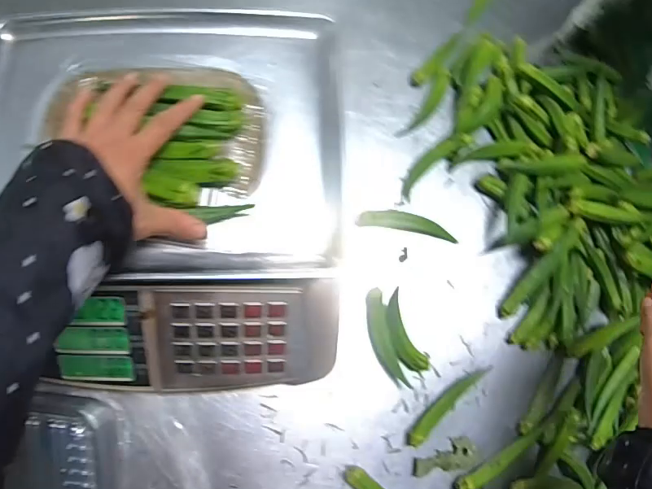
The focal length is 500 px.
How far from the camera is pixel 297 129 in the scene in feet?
1.37

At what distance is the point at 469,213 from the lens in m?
0.57

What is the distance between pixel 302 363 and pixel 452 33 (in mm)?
455

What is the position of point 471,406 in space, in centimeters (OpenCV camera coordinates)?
(16.2, 18.4, 52.7)

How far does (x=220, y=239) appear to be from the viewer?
1.296 ft

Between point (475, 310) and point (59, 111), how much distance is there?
473 millimetres

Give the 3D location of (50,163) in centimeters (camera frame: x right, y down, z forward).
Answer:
(-16.9, -4.9, 27.1)

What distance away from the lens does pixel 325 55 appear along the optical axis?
0.43 m

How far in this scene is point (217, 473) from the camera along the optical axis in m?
0.47

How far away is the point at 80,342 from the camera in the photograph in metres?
0.42

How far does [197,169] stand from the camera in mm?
373

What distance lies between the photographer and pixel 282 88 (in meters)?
0.42

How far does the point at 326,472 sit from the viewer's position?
1.582ft

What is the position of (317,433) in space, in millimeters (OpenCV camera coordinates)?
(-10, 195, 491)

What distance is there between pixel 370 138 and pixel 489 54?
20.5cm
